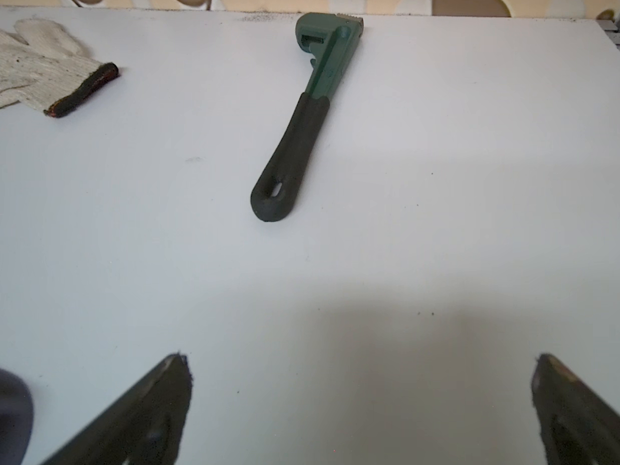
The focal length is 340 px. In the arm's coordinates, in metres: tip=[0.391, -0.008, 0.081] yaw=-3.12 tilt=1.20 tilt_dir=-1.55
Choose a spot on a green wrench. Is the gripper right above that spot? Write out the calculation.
Green wrench: pixel (327, 34)
Spot straight below the gripper: (360, 426)
Offset right in the picture ≈ -0.033 m
Offset up in the picture ≈ 0.289 m
Picture right, in the arm's axes = (cos(yaw), sin(yaw)) = (cos(-3.12), sin(-3.12)) = (-1.000, -0.022)
Picture up, in the arm's axes = (-sin(yaw), cos(yaw)) = (0.022, -1.000)
Move = offset right · picture right + offset up · picture up = -0.033 · (-1.000, -0.022) + 0.289 · (0.022, -1.000) = (0.039, -0.288) m
Goal = tip + move = (0.391, -0.008) + (0.039, -0.288) = (0.430, -0.296) m
Distance to move = √(0.039² + (-0.288)²) = 0.291 m
Lined up (within 0.02 m)? 0.291 ≥ 0.02, so no
